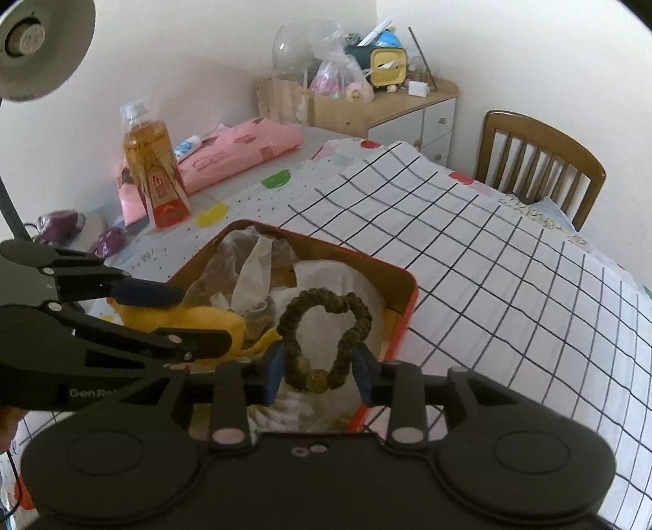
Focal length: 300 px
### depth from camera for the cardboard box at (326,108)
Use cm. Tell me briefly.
The z-distance from the camera to the cardboard box at (326,108) is 58.6cm.

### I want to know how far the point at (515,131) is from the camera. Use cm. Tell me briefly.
In camera coordinates, the point at (515,131) has a depth of 73.8cm.

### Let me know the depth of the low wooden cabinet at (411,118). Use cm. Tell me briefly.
The distance from the camera to the low wooden cabinet at (411,118) is 68.3cm.

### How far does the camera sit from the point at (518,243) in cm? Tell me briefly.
The point at (518,243) sits 33.2cm from the camera.

